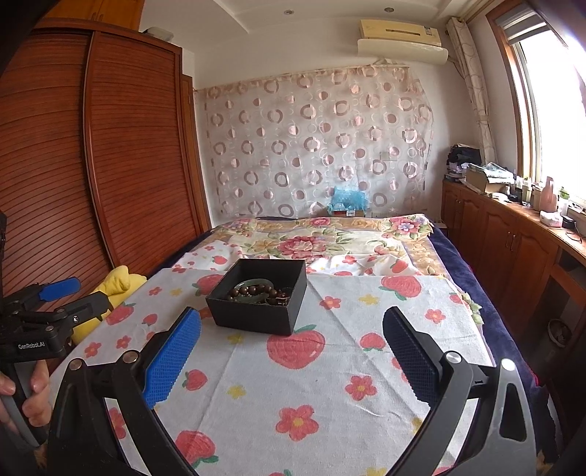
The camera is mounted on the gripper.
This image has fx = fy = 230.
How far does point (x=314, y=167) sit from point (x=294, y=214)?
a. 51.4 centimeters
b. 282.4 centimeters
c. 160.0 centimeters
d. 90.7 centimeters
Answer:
a
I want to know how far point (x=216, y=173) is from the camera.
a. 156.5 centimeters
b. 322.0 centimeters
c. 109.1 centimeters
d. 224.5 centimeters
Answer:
d
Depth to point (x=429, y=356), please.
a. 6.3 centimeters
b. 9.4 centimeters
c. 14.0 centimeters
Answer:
a
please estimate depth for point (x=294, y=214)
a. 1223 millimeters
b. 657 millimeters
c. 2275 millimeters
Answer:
c
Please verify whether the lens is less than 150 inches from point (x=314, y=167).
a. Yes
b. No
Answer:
a
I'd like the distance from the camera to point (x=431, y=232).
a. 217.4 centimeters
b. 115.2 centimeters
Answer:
b
